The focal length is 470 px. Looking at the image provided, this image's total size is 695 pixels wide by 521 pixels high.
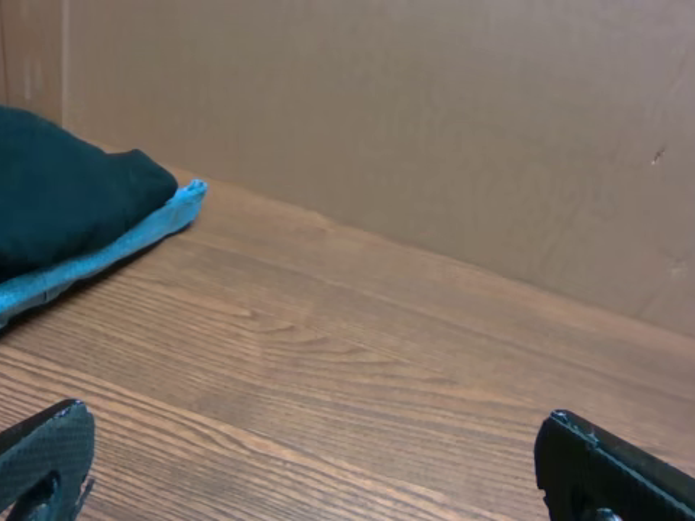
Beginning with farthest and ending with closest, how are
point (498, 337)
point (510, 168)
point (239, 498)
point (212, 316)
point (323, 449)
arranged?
point (510, 168) > point (498, 337) > point (212, 316) > point (323, 449) > point (239, 498)

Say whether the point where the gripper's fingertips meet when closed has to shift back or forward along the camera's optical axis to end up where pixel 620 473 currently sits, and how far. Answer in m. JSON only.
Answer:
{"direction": "back", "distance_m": 0.022}

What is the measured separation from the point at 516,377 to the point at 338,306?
17.6 centimetres

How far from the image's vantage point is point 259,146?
0.60 m

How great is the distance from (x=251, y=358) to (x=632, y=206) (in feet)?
1.60

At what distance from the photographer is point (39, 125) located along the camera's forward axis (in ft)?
1.28

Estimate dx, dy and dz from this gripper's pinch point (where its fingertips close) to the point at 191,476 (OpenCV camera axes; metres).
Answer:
(-0.081, 0.087, 0.162)

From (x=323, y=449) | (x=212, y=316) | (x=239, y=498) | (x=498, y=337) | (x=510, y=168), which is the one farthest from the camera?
(x=510, y=168)

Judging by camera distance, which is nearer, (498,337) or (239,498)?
(239,498)

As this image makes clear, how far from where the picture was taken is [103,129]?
24.12 inches

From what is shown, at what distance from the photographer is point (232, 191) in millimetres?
604

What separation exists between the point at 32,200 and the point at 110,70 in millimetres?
351

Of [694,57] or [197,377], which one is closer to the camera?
[197,377]

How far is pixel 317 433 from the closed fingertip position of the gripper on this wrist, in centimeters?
23.2

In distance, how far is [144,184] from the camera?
38.6 cm

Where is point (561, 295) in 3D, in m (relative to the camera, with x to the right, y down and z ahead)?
(0.279, 0.047, 0.631)

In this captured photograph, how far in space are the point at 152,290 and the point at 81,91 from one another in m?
0.37

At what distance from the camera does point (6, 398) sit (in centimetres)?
25.9

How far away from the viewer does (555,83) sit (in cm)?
52.5

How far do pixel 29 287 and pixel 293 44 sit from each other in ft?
1.29

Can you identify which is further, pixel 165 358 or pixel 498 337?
pixel 498 337

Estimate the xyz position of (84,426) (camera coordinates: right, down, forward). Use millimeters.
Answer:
(-52, 33, 90)

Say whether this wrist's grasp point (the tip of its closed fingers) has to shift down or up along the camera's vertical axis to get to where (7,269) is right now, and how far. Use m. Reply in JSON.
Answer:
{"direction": "up", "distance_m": 0.029}

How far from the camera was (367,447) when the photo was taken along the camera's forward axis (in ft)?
1.03

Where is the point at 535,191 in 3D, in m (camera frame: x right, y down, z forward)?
(0.226, -0.083, 0.582)

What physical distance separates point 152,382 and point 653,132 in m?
0.57

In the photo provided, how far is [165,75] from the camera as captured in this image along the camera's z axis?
22.44 inches
